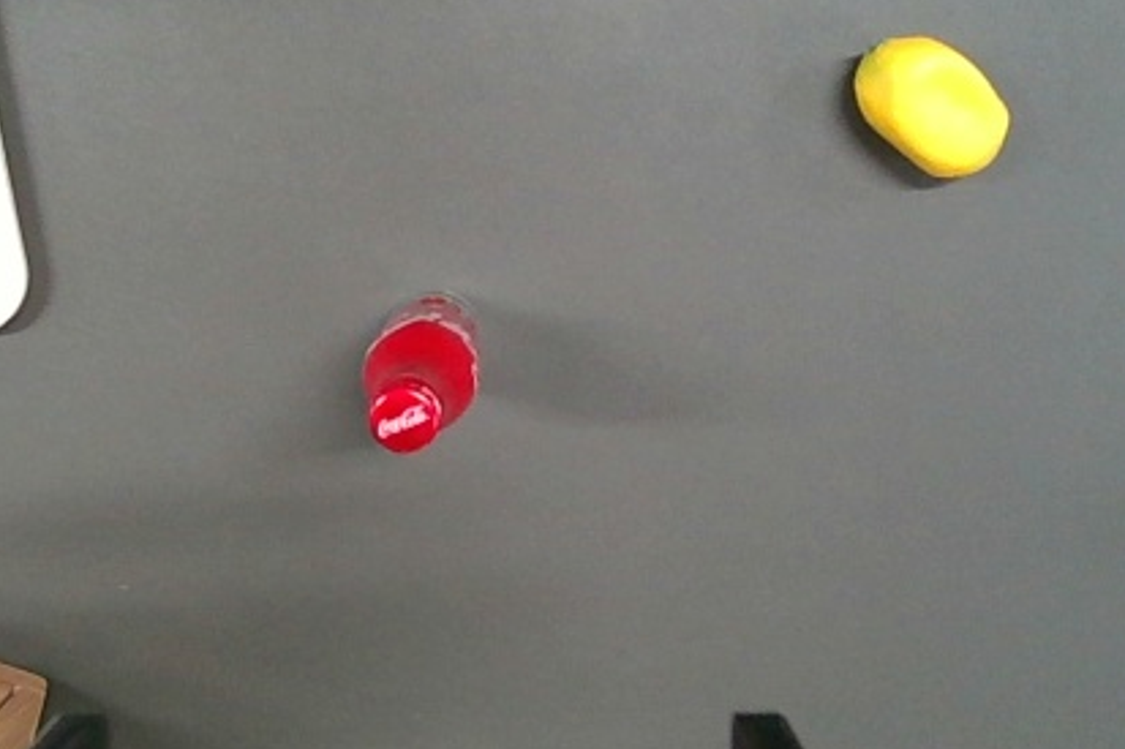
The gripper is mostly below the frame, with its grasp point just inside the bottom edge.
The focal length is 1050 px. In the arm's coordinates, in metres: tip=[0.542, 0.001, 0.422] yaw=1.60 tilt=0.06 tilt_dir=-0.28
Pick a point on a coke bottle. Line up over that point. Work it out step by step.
Coke bottle: pixel (418, 374)
Spot straight below the gripper: (474, 331)
Gap right in the picture ≈ -0.022 m
Gap up in the picture ≈ -0.004 m
Picture right, in the arm's axes = (cos(yaw), sin(yaw)) = (cos(1.60), sin(1.60)) = (-0.029, 1.000)
Picture up, in the arm's axes = (-sin(yaw), cos(yaw)) = (-1.000, -0.029)
Move = gap right × picture right + gap up × picture up = -0.022 × (-0.029, 1.000) + (-0.004) × (-1.000, -0.029) = (0.005, -0.022) m
Goal = tip + move = (0.542, 0.001) + (0.005, -0.022) = (0.547, -0.021) m
Length of the move = √(0.005² + (-0.022)²) = 0.023 m
Lined up before the move (within 0.02 m)? 0.023 ≥ 0.02, so no
